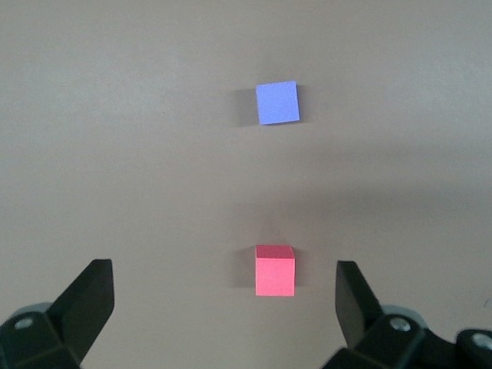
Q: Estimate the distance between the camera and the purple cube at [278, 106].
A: 57.9 cm
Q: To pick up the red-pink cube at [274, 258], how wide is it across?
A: 6.0 cm
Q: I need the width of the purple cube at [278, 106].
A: 6.0 cm
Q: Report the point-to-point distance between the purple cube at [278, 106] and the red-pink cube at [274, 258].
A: 23.9 cm
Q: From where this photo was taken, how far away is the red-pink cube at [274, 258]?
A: 60.0 cm
